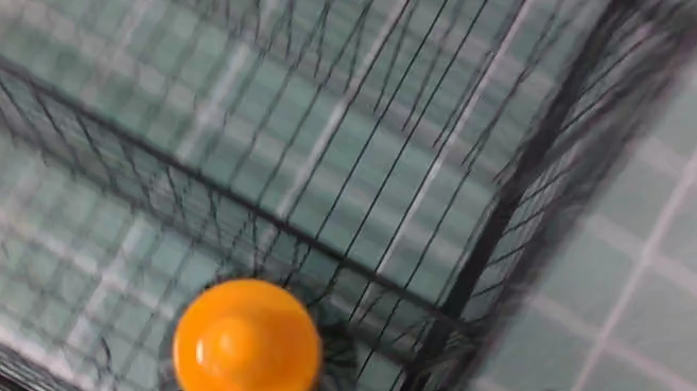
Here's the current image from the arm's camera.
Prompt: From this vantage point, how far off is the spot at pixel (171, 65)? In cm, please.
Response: 42.5 cm.

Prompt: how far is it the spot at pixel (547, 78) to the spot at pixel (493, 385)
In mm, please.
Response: 138 mm.

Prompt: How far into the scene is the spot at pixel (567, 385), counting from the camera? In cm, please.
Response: 41.8 cm.

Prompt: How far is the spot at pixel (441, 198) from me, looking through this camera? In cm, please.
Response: 42.5 cm.

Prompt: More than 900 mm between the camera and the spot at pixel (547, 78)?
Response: No.

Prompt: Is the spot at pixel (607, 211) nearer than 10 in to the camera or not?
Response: No.

